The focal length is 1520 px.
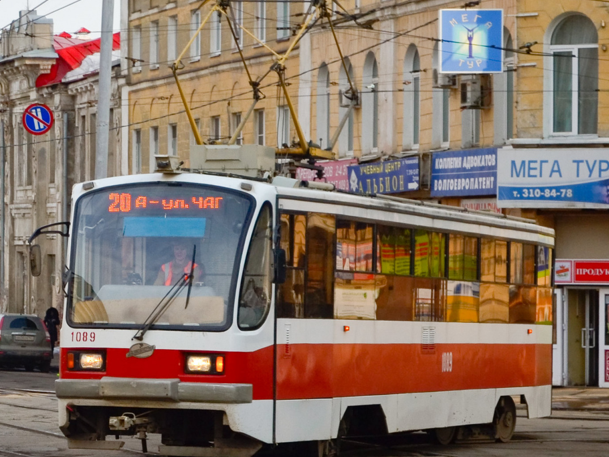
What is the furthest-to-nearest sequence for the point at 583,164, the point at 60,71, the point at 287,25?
1. the point at 60,71
2. the point at 287,25
3. the point at 583,164

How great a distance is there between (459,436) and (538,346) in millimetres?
1939

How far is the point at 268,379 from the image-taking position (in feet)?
45.2

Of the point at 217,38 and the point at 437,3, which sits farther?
the point at 217,38

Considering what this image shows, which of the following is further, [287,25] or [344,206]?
[287,25]

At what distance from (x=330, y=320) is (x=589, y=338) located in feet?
57.2

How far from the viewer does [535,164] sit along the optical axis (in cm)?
3041

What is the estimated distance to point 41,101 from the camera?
5568 cm

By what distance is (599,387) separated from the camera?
3059cm

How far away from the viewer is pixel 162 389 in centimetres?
1338

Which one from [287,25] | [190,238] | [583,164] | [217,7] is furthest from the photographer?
[287,25]

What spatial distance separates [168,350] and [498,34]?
1855cm

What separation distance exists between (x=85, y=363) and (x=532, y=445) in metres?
6.48

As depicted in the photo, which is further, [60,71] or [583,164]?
[60,71]

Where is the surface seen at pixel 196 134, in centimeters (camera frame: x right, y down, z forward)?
(-128, -111, 1796)

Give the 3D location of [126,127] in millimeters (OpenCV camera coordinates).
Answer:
(-5901, -3340, 50225)

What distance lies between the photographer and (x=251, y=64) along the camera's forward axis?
42.4 meters

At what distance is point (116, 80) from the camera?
5141 centimetres

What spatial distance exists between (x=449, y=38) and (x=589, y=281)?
5719mm

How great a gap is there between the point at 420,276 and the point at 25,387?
1548cm

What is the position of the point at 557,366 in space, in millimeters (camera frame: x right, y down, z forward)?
(5197, 2828, 31195)

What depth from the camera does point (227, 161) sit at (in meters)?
15.4

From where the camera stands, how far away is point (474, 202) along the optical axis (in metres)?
32.4
